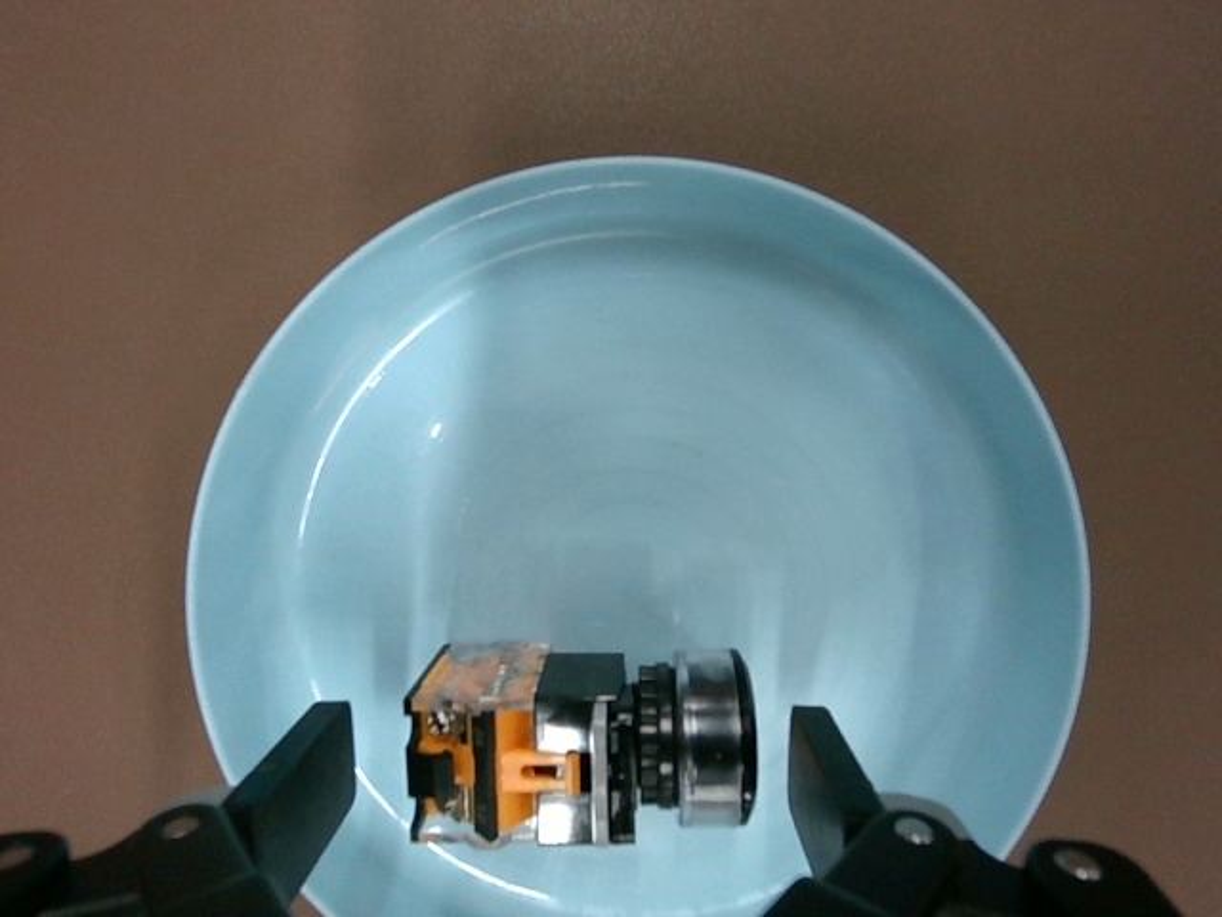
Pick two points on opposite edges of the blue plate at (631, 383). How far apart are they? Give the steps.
Actual size ~ 18.1 cm
Opposite edges: (189, 537), (1085, 537)
Apparent size = 1085 - 189 = 896 px
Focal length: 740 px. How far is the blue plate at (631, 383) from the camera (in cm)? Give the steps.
Depth = focal length * actual size / apparent size = 740 * 18.1 / 896 = 14.9 cm
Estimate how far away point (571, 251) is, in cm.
15.6
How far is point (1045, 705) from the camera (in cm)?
15.3
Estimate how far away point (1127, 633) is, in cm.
17.0
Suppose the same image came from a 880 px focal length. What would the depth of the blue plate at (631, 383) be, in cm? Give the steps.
Depth = focal length * actual size / apparent size = 880 * 18.1 / 896 = 17.8 cm
